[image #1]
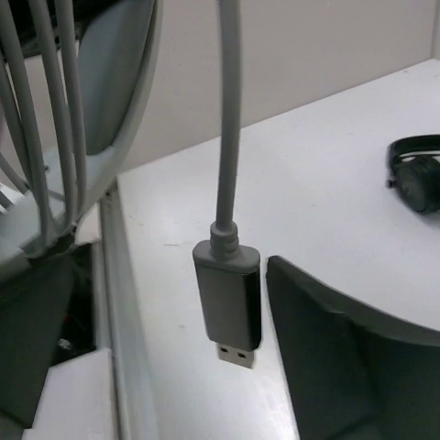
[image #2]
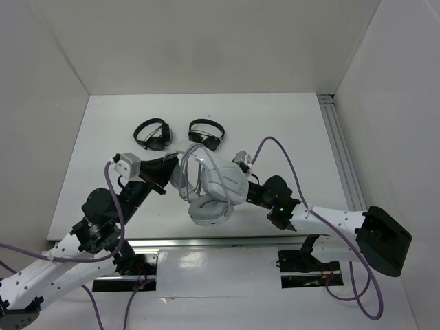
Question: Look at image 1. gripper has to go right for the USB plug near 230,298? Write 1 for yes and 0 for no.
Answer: 1

